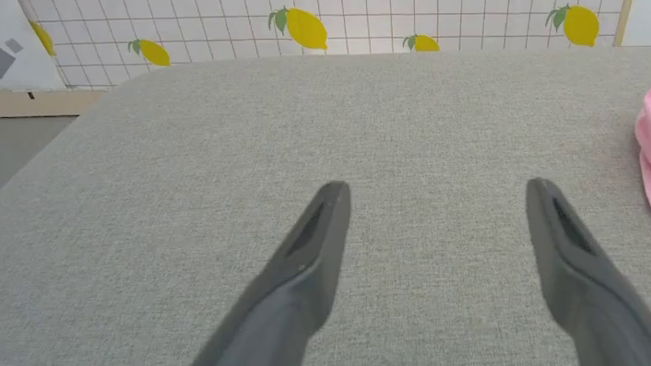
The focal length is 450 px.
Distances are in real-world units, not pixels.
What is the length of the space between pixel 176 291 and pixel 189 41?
2.914ft

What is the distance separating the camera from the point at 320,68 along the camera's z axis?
44.9cm

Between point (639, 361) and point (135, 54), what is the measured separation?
3.810 ft

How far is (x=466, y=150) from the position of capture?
11.85 inches

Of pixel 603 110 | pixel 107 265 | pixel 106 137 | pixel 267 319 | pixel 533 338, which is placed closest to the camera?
pixel 267 319

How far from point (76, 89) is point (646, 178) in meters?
1.215

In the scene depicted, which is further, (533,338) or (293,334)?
(533,338)

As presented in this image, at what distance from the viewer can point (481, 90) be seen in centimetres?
36.6

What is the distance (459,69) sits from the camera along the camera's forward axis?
1.344 ft

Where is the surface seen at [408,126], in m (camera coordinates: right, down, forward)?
(0.062, -0.043, 0.333)

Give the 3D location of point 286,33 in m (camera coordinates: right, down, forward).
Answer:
(-0.082, -0.323, 0.989)

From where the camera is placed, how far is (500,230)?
0.243 meters

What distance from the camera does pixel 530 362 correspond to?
19.0 cm

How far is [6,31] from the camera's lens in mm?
1083

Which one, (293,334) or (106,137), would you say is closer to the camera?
(293,334)

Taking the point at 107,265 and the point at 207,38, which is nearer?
the point at 107,265

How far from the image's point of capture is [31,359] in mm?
245

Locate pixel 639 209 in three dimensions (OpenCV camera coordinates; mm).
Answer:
(183, 16, 235)

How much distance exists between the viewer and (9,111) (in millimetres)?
1232

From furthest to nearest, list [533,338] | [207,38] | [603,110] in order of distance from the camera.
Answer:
[207,38]
[603,110]
[533,338]

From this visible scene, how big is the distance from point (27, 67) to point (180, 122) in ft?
3.111

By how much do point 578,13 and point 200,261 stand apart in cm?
92.8

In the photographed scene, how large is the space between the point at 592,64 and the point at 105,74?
3.450ft
